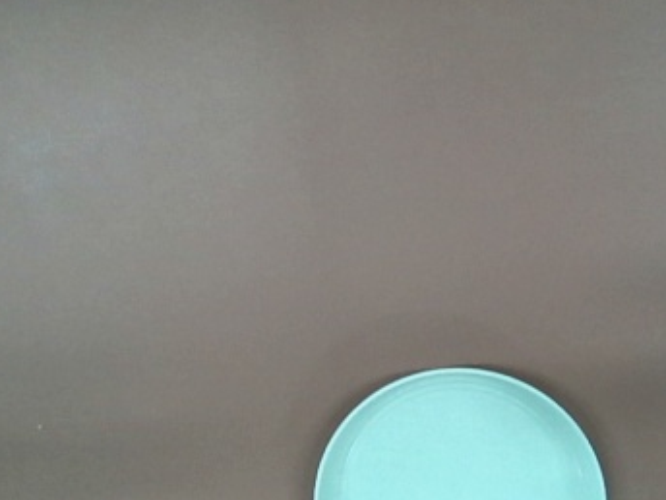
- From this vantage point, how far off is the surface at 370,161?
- 20 in
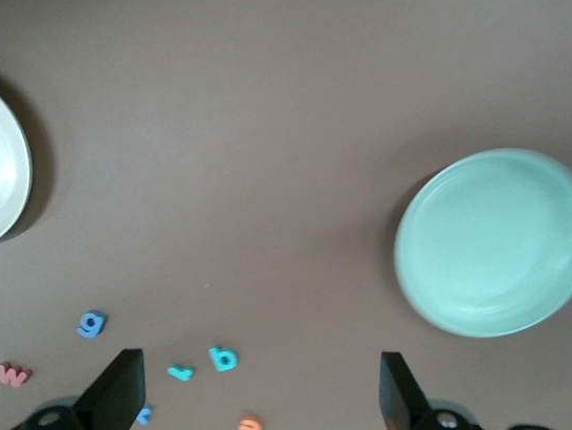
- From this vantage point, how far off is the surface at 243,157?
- 17 in
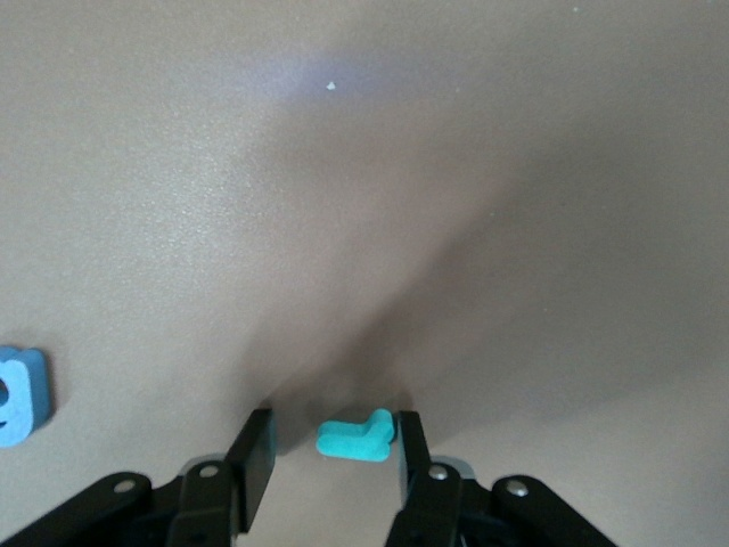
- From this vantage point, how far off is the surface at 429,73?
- 5 in
